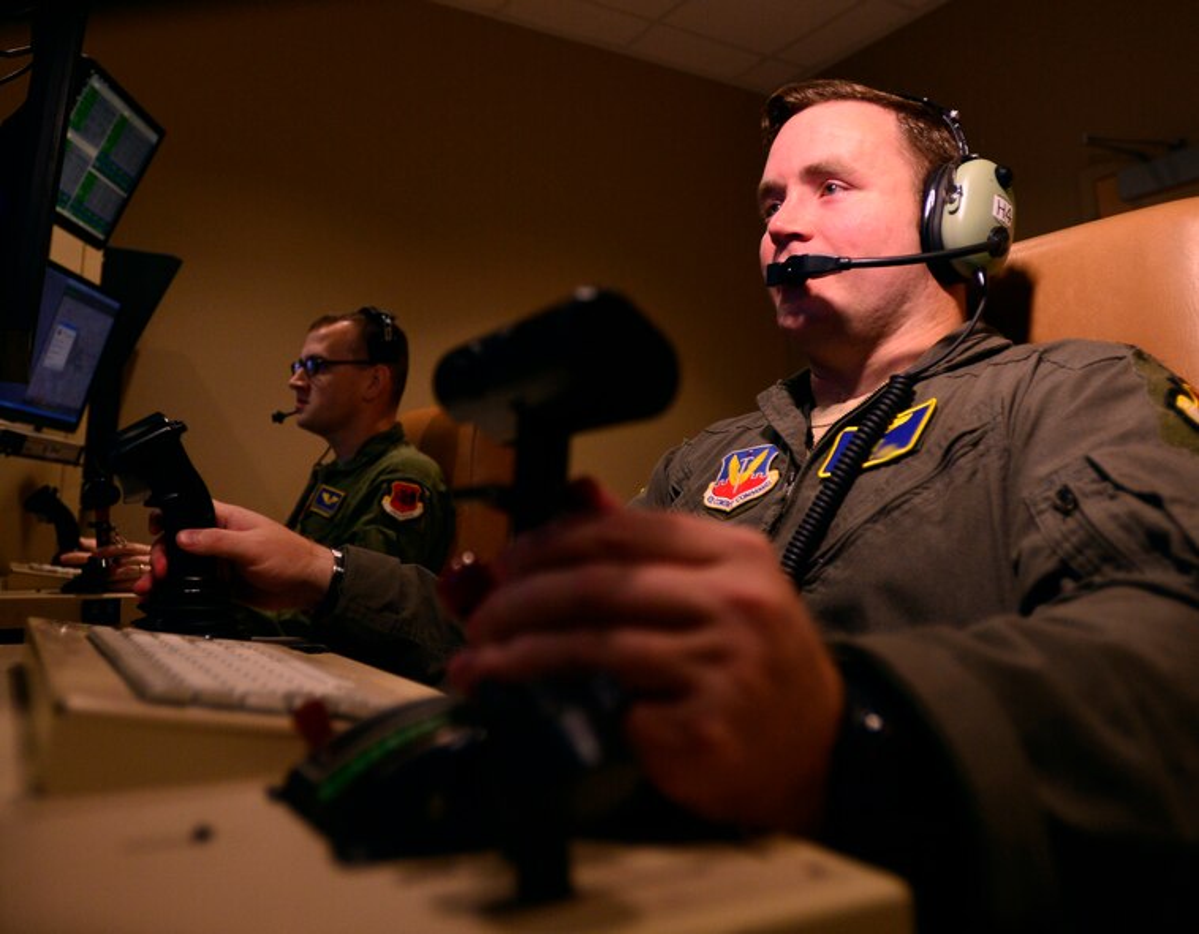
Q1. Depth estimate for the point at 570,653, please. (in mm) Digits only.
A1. 588

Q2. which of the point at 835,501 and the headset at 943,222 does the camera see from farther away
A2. headset at 943,222

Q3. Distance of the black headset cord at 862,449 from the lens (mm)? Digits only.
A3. 1063

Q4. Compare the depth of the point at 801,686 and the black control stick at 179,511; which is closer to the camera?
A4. point at 801,686

